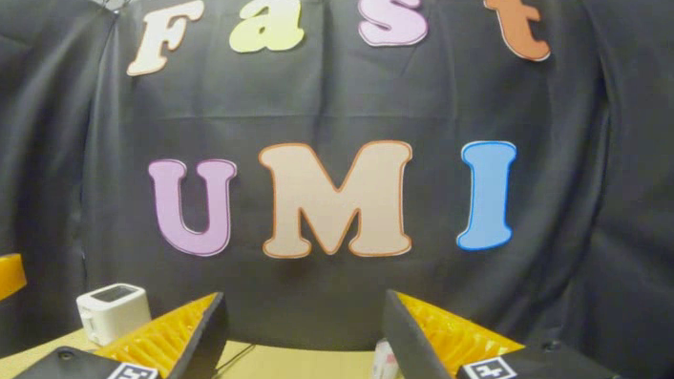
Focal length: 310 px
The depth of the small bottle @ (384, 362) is 52.3 centimetres.
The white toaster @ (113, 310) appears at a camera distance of 54.0 centimetres.
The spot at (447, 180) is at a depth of 66.4 centimetres.
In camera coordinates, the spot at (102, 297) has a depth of 58.2 centimetres.
